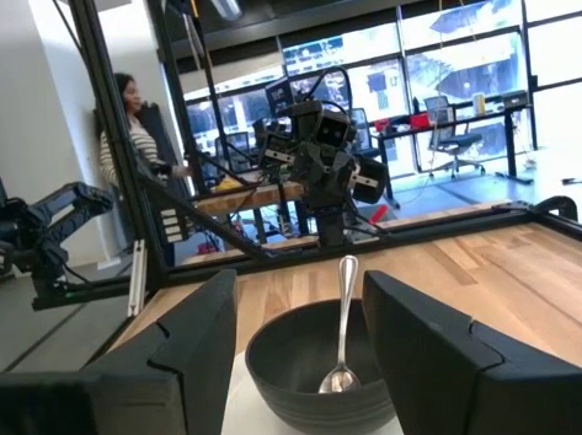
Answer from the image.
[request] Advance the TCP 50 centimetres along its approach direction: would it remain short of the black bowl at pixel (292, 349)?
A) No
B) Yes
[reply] A)
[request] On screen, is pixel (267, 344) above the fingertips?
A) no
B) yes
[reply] A)
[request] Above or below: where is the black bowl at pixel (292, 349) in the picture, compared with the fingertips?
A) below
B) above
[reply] A)
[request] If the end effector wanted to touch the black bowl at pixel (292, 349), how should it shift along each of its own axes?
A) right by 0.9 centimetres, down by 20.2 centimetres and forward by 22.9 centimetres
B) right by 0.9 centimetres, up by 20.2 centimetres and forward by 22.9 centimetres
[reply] A)
